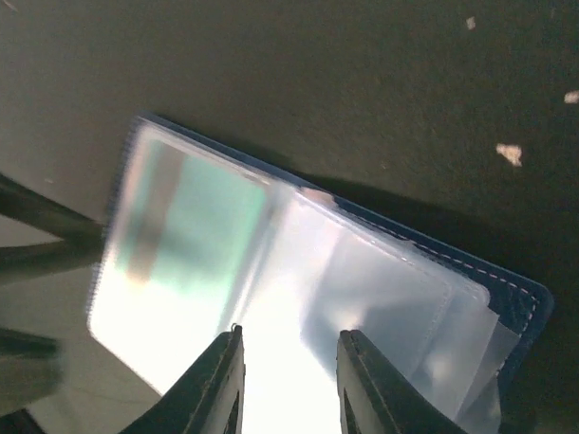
Q1. From the camera's viewpoint, is the surface at (431, 379) closer in than the surface at (118, 370)?
A1. yes

Q2. distance camera the surface at (177, 361)
(in cm) Use a full sentence.
A2. The estimated depth of the surface at (177, 361) from the camera is 14.0 centimetres.

Q3. How far is the surface at (229, 55) from me, looking through this camera in cm? Use a full sentence.
A3. The surface at (229, 55) lies at roughly 13.7 centimetres from the camera.

Q4. So how far away from us is the surface at (399, 327) in this picture in cm? Use a full sentence.
A4. The camera's distance to the surface at (399, 327) comes out to 10.6 centimetres.

Q5. Checking: how far is the surface at (54, 153) from my camera right now in cm? Use a full sentence.
A5. Measured from the camera, the surface at (54, 153) is 19.2 centimetres away.

Q6. is the camera less than 6.2 centimetres away from the surface at (21, 212)
A6. no

